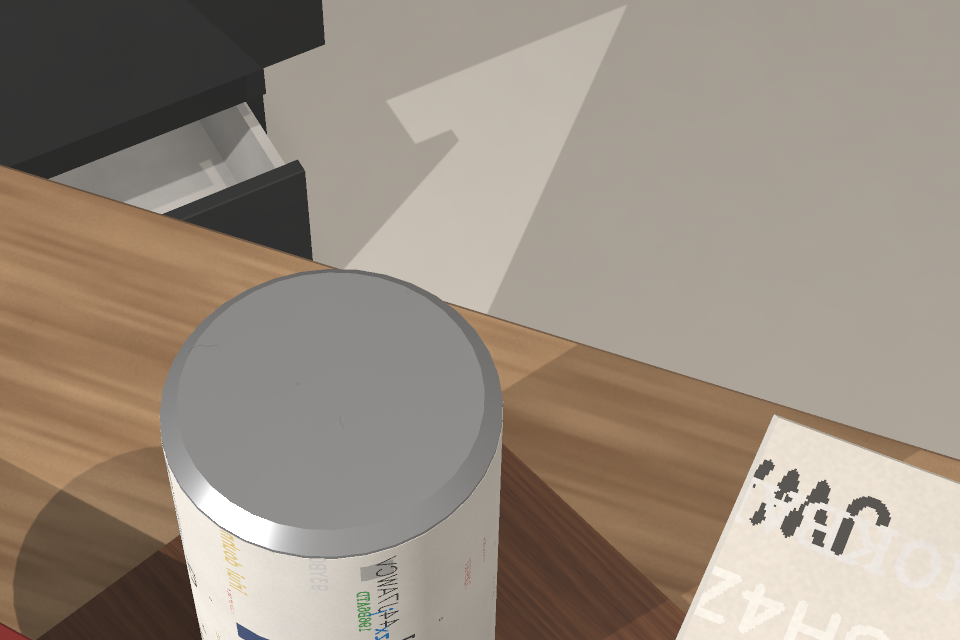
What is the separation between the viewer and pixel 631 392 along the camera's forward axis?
0.598 meters

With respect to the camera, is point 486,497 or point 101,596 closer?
point 486,497

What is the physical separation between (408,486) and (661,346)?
3.895 feet

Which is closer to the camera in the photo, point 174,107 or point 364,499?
point 364,499

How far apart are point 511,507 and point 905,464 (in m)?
0.319

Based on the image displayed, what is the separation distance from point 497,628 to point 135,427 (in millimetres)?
116

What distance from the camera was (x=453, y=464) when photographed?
0.452 meters

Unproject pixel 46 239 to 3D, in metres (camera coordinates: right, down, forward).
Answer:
(-0.126, -0.023, 0.626)

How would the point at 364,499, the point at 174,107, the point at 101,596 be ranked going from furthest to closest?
the point at 174,107, the point at 101,596, the point at 364,499

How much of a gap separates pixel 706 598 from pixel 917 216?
4.896 ft

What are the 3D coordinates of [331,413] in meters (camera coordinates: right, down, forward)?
(-0.032, 0.020, 0.459)

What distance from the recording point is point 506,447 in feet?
1.917

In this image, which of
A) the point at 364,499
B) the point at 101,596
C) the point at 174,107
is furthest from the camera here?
the point at 174,107

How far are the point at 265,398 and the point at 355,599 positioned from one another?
47mm

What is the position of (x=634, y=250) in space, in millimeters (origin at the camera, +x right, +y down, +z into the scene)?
(120, -54, 1679)

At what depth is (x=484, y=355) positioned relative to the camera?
0.471 m

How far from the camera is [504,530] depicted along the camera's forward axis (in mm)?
569

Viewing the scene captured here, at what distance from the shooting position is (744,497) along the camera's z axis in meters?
0.256

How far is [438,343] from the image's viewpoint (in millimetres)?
470

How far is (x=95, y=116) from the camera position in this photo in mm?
1294

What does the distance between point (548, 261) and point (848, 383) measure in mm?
249

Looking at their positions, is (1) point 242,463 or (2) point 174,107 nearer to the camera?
(1) point 242,463

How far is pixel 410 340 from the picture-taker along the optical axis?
0.470 meters
